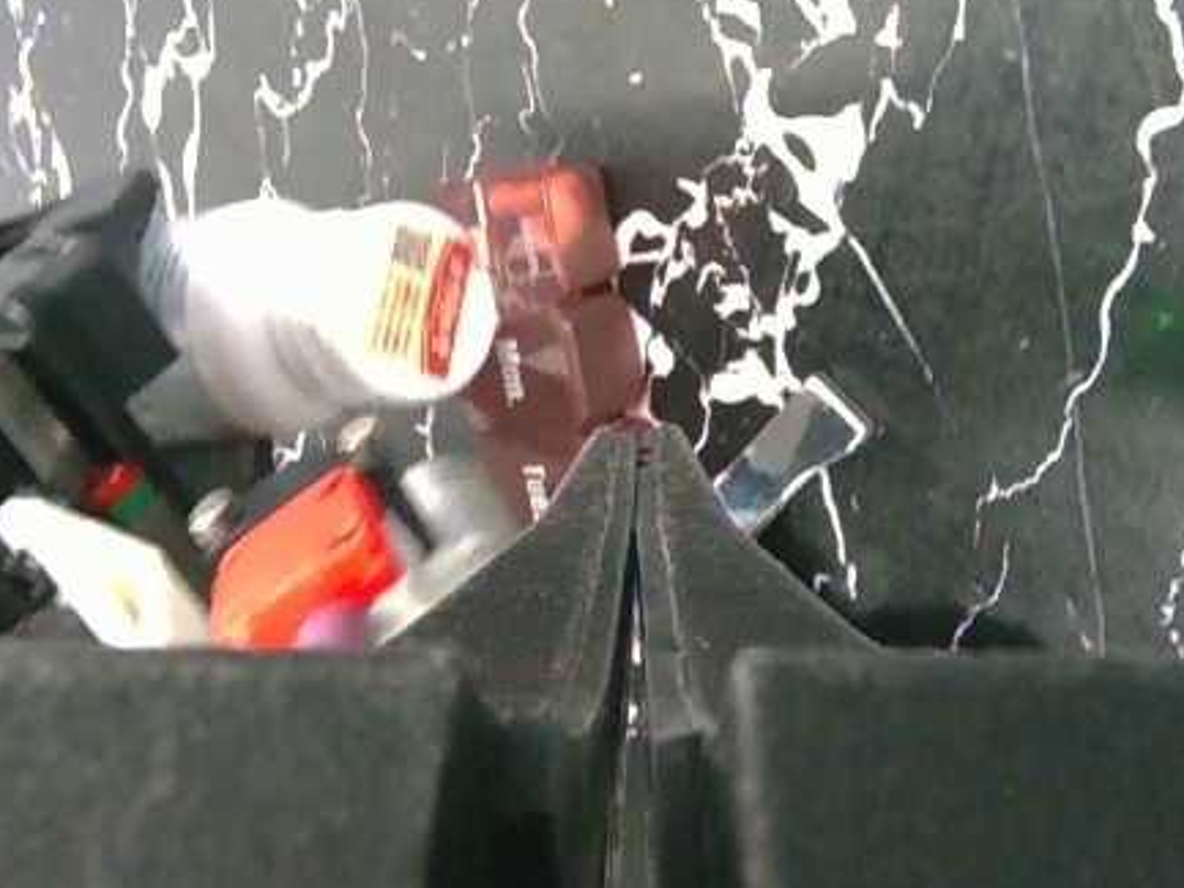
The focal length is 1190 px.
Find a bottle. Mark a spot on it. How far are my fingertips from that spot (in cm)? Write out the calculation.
Where the fingertips would meet: pixel (635, 451), depth ≈ 14.9 cm
Bottle: pixel (321, 307), depth ≈ 22.7 cm
Ahead = object depth - fingertip depth = 22.7 - 14.9 = 7.8 cm
Right of the fingertips ≈ -6.1 cm
Down from the fingertips ≈ -1.7 cm
Total distance = √(ahead² + right² + down²) = √(7.8² + (-6.1)² + (-1.7)²) = 10.0 cm
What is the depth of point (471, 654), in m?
0.078
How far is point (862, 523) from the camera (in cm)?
23.2
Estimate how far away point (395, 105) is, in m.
0.304
